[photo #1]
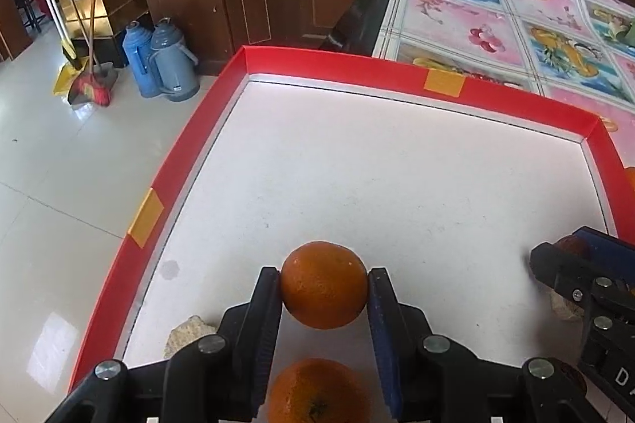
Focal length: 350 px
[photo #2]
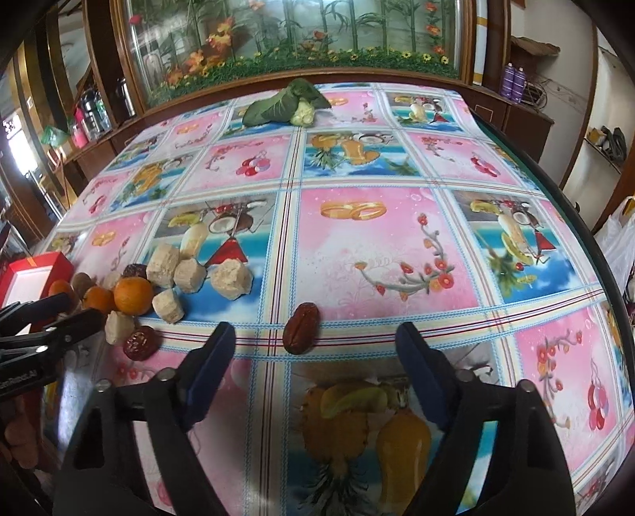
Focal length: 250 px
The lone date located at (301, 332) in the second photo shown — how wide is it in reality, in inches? The breadth of the lone date located at (301, 332) in the second photo shown is about 0.7 inches.
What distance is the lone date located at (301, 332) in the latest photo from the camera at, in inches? From where the picture was taken, the lone date located at (301, 332) in the latest photo is about 4.7 inches away.
